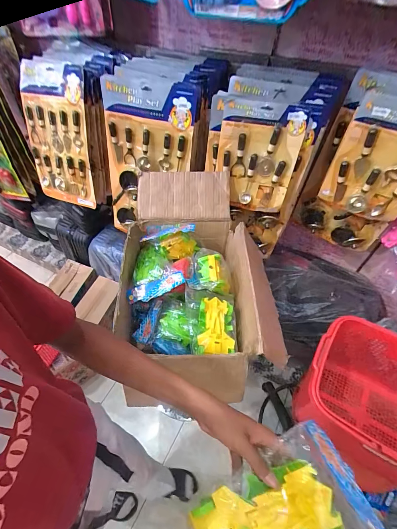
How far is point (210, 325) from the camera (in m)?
0.68
